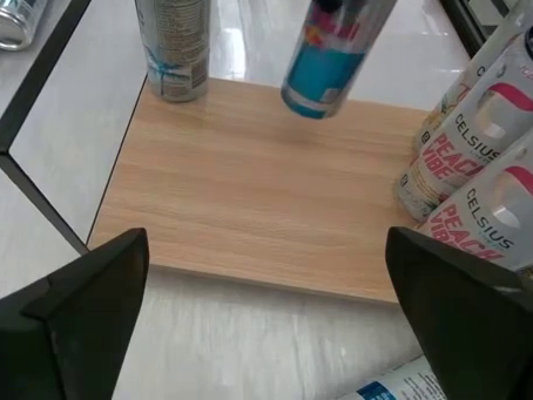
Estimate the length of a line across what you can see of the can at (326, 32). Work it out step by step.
Physical size ≈ 5.0 cm
Endpoints: (304, 20), (366, 53)
Size in the image = √((366 − 304)² + (53 − 20)²) = 70 px
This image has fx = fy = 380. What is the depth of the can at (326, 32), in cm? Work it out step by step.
Distance from the camera = focal length × physical size / size in the image = 380 × 5.0 / 70 = 27.1 cm
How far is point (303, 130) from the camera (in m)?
0.354
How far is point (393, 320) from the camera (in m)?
0.320
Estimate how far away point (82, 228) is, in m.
0.279
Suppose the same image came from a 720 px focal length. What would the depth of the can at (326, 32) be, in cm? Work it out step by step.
Distance from the camera = focal length × physical size / size in the image = 720 × 5.0 / 70 = 51.4 cm
